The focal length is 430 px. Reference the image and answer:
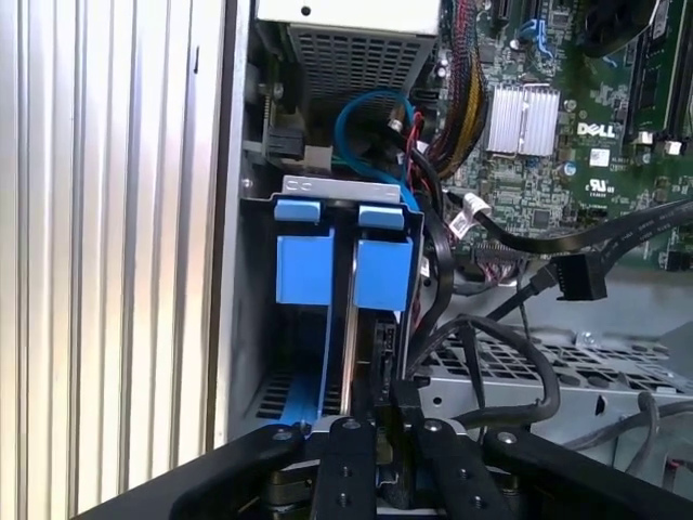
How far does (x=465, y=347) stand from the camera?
238 millimetres

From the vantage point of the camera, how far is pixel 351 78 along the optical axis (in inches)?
7.58

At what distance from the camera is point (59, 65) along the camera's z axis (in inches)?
11.84

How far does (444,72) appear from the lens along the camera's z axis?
27.4 centimetres

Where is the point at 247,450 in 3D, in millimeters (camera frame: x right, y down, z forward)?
(-24, 44, 101)

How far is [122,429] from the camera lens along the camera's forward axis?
0.329 metres

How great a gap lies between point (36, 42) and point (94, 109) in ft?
0.195

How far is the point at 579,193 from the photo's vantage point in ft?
0.967

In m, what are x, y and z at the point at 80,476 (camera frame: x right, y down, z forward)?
(-0.209, 0.165, 0.331)

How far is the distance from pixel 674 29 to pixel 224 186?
0.292m

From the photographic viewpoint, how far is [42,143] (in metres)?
0.306

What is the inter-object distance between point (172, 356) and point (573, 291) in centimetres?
28.8

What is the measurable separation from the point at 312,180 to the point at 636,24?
198mm

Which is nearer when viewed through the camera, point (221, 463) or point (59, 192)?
point (221, 463)

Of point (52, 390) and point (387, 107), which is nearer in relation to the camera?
point (387, 107)

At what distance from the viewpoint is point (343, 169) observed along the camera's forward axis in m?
0.220

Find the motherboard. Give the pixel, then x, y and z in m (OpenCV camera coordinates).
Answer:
[606,98], at (0.176, -0.113, 0.287)

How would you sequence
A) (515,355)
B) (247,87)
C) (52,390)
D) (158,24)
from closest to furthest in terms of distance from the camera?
1. (247,87)
2. (515,355)
3. (158,24)
4. (52,390)
